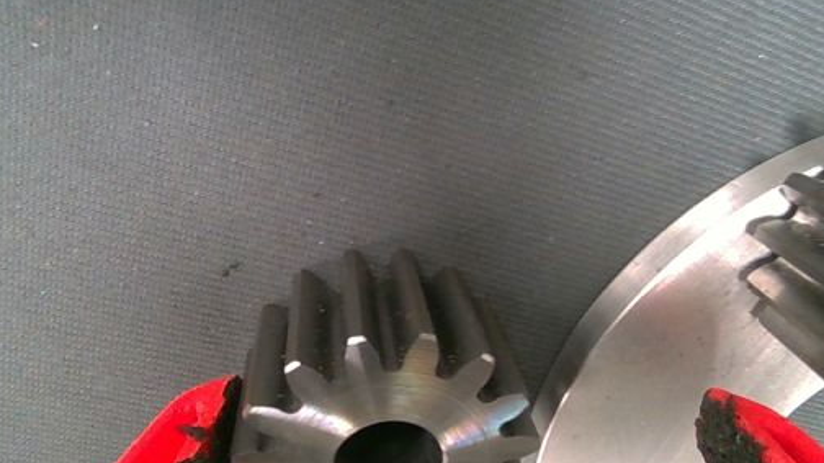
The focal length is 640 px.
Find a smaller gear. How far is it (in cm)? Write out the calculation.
Position in the image: (393, 416)
Endpoints: (245, 386), (535, 435)
Size in the image = √((535 - 245)² + (435 - 386)²) = 294 px
Real size ≈ 4.0 cm
Depth = focal length × real size / size in the image = 640 × 4.0 / 294 = 8.7 cm
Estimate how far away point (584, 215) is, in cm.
10.5
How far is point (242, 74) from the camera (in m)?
0.088
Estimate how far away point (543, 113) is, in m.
0.097
